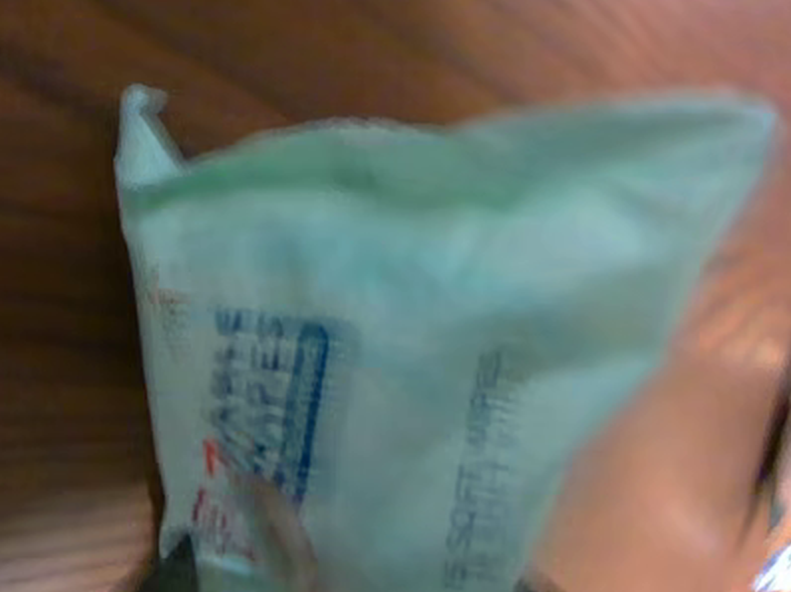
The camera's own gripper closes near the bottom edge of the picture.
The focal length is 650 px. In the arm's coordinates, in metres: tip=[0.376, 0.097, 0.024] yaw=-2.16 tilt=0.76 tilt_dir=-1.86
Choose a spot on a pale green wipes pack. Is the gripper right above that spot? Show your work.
Pale green wipes pack: at (418, 283)
Going straight down, the gripper lands at: (310, 577)
Error right in the image: about 0.032 m
Error up in the image: about 0.039 m
Image right, in the arm's axes = (cos(yaw), sin(yaw)) = (cos(-2.16), sin(-2.16)) = (-0.556, -0.831)
Image up, in the arm's axes = (-sin(yaw), cos(yaw)) = (0.831, -0.556)
Move = error right * image right + error up * image up = 0.032 * (-0.556, -0.831) + 0.039 * (0.831, -0.556) = (0.015, -0.048) m
Goal = tip + move = (0.376, 0.097) + (0.015, -0.048) = (0.391, 0.049) m
Length of the move = sqrt(0.015^2 + (-0.048)^2) = 0.050 m
Lined up (within 0.02 m)? 0.050 >= 0.02, so no
